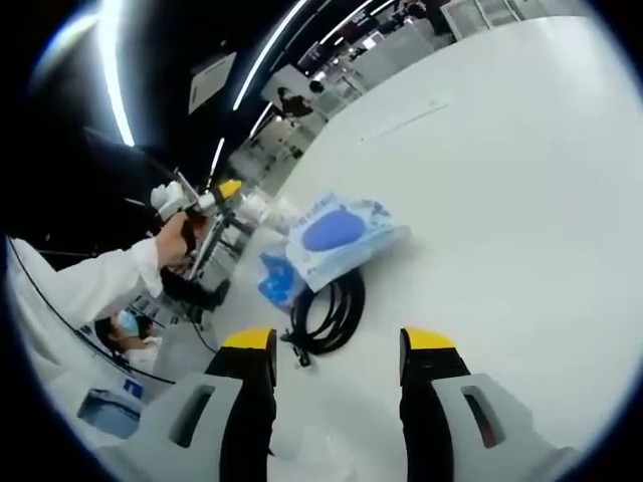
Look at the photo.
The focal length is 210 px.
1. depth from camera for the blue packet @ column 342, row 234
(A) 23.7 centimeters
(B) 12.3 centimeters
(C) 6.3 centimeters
(A) 23.7 centimeters
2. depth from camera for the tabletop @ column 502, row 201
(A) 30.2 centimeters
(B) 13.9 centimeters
(B) 13.9 centimeters
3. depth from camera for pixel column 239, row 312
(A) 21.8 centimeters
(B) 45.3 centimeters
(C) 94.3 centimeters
(B) 45.3 centimeters
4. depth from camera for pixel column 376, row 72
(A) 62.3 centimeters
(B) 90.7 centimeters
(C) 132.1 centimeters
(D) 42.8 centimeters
(B) 90.7 centimeters
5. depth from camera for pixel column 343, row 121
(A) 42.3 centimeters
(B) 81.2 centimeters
(B) 81.2 centimeters
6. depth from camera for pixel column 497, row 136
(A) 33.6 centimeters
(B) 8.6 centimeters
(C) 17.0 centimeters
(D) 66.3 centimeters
(C) 17.0 centimeters
